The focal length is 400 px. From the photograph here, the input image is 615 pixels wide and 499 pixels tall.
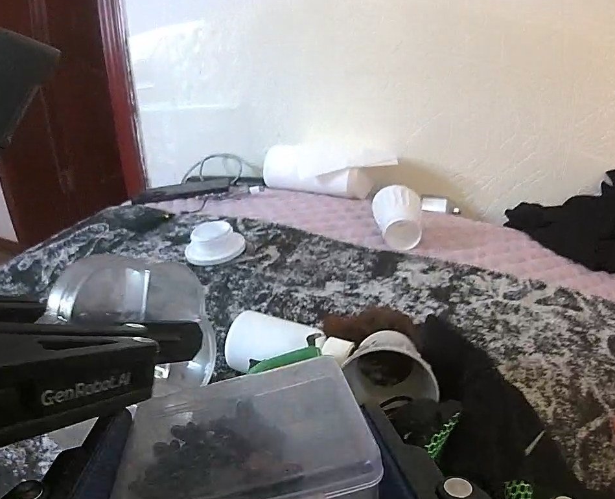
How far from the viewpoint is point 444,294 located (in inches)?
13.53

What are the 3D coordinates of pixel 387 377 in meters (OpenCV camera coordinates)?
(0.046, 0.069, 0.210)

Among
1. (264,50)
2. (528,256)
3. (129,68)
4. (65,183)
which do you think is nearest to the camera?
(528,256)

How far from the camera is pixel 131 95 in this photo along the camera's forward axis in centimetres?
81.6

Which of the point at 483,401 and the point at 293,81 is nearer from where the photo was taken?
the point at 483,401

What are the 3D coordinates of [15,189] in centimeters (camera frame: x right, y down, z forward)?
(-111.0, -28.2, 123.7)

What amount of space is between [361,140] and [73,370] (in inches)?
24.05

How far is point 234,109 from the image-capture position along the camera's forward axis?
2.341ft

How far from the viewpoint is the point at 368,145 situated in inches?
24.72

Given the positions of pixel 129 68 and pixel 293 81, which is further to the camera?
pixel 129 68

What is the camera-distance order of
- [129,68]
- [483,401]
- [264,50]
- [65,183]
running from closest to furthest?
[483,401]
[264,50]
[129,68]
[65,183]

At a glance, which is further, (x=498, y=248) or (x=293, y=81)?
(x=293, y=81)

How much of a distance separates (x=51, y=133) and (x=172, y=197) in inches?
39.27

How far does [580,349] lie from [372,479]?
291mm

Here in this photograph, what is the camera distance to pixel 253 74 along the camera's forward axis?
2.187ft

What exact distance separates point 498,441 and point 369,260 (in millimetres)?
249

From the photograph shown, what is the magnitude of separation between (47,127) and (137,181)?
685 millimetres

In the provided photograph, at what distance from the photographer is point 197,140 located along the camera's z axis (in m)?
0.780

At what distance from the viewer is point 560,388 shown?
0.773 ft

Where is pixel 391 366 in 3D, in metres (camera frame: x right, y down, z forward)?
(0.047, 0.062, 0.207)

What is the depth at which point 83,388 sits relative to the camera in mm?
75

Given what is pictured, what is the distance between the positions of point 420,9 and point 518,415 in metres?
0.547

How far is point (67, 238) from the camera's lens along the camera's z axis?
491 mm
